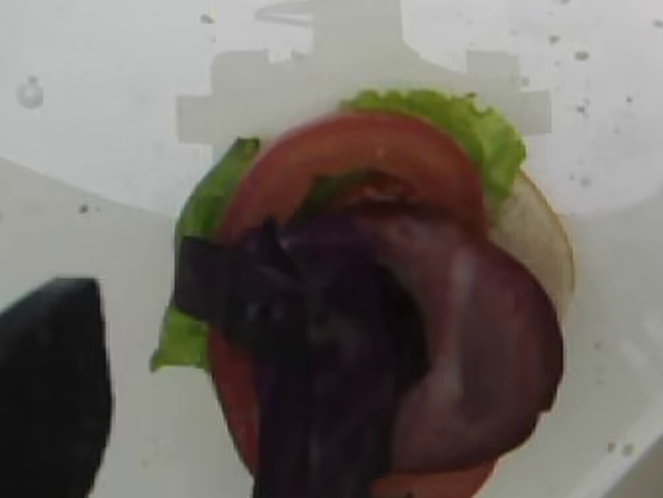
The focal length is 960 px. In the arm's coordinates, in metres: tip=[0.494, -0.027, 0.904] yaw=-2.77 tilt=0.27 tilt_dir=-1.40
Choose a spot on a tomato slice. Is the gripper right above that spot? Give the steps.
Tomato slice: pixel (401, 146)
Going straight down, the gripper lands at: (403, 212)
Gap right in the image ≈ 0.000 m
Gap up in the image ≈ 0.013 m
Image right, in the arm's axes = (cos(yaw), sin(yaw)) = (cos(-2.77), sin(-2.77)) = (-0.932, -0.363)
Image up, in the arm's axes = (-sin(yaw), cos(yaw)) = (0.363, -0.932)
Move = gap right · image right + gap up · image up = 0.000 · (-0.932, -0.363) + 0.013 · (0.363, -0.932) = (0.005, -0.012) m
Goal = tip + move = (0.494, -0.027) + (0.005, -0.012) = (0.499, -0.039) m
Length of the move = √(0.005² + (-0.012)²) = 0.013 m
Lined up (within 0.02 m)? 0.013 < 0.02, so yes
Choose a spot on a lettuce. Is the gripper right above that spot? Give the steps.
Lettuce: pixel (483, 134)
Going straight down, the gripper lands at: (403, 212)
Gap right in the image ≈ 0.018 m
Gap up in the image ≈ 0.014 m
Image right, in the arm's axes = (cos(yaw), sin(yaw)) = (cos(-2.77), sin(-2.77)) = (-0.932, -0.363)
Image up, in the arm's axes = (-sin(yaw), cos(yaw)) = (0.363, -0.932)
Move = gap right · image right + gap up · image up = 0.018 · (-0.932, -0.363) + 0.014 · (0.363, -0.932) = (-0.012, -0.020) m
Goal = tip + move = (0.494, -0.027) + (-0.012, -0.020) = (0.482, -0.047) m
Length of the move = √((-0.012)² + (-0.020)²) = 0.023 m
Lined up (within 0.02 m)? 0.023 ≥ 0.02, so no
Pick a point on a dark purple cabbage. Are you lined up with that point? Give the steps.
Dark purple cabbage: pixel (299, 297)
Going straight down, the gripper lands at: (403, 212)
Gap right in the image ≈ -0.021 m
Gap up in the image ≈ -0.012 m
Image right, in the arm's axes = (cos(yaw), sin(yaw)) = (cos(-2.77), sin(-2.77)) = (-0.932, -0.363)
Image up, in the arm's axes = (-sin(yaw), cos(yaw)) = (0.363, -0.932)
Move = gap right · image right + gap up · image up = -0.021 · (-0.932, -0.363) + (-0.012) · (0.363, -0.932) = (0.015, 0.019) m
Goal = tip + move = (0.494, -0.027) + (0.015, 0.019) = (0.509, -0.008) m
Length of the move = √(0.015² + 0.019²) = 0.024 m
Lined up (within 0.02 m)? 0.024 ≥ 0.02, so no
